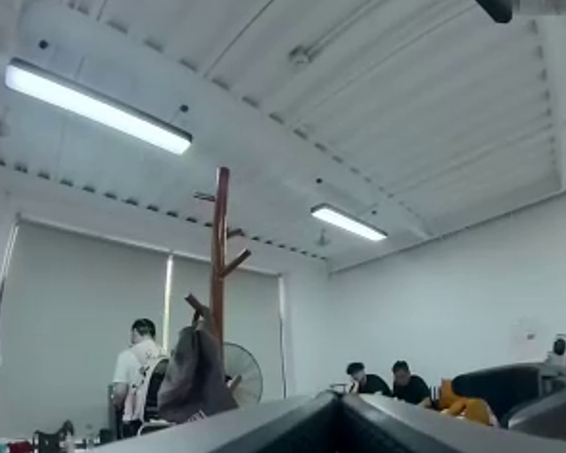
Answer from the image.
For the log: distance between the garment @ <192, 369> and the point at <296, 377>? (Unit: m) 4.01
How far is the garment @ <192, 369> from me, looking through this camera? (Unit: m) 0.51
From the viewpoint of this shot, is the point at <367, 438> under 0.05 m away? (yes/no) no
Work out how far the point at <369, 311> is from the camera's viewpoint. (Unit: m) 4.19
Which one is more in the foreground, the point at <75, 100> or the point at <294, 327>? point at <75, 100>
